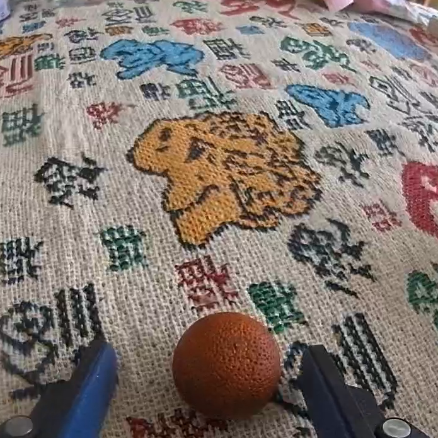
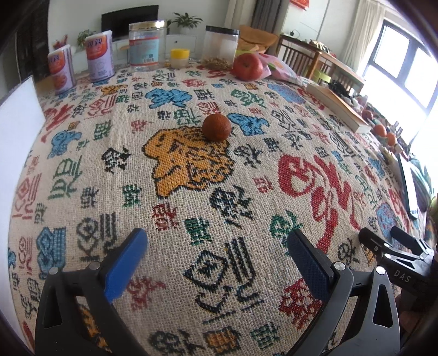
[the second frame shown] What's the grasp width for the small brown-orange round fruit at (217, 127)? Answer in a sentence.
The breadth of the small brown-orange round fruit at (217, 127) is about 3.2 cm.
